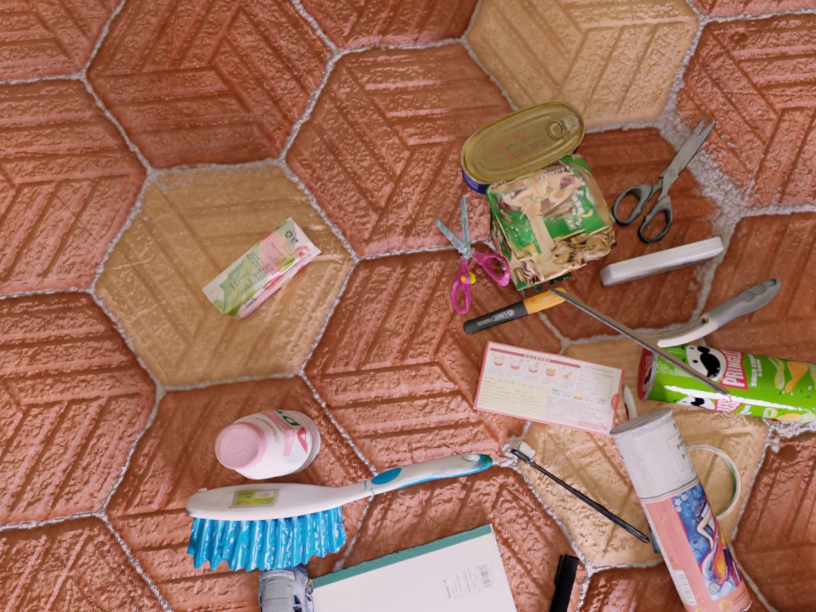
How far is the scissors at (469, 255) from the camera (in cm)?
86.1
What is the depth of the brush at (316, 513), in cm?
80.2
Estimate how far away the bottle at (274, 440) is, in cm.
75.7
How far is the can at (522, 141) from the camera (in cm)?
89.2
